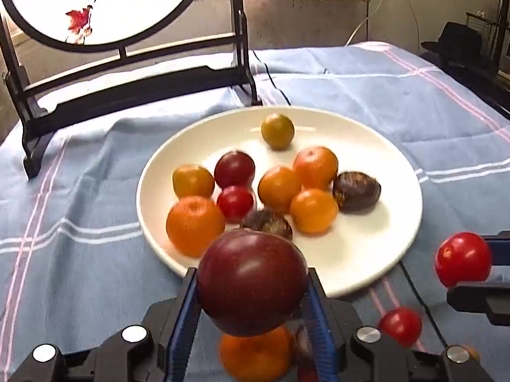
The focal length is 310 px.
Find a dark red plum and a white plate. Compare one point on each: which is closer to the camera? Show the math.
Dark red plum: pixel (252, 282), depth: about 9.4 cm
White plate: pixel (374, 252), depth: about 21.9 cm
Depths: 9.4 < 21.9
Closer to the camera: dark red plum
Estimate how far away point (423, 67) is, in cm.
53.9
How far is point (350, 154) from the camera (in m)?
0.320
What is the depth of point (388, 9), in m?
0.990
